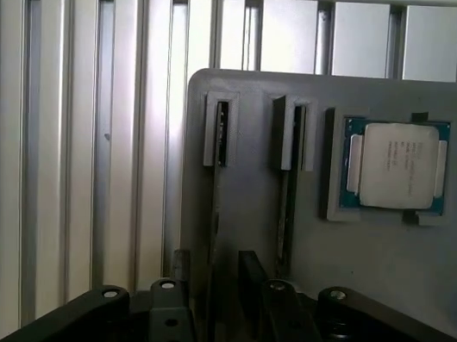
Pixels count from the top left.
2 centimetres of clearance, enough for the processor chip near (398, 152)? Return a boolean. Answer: False
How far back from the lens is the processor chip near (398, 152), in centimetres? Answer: Approximately 16.6 centimetres.
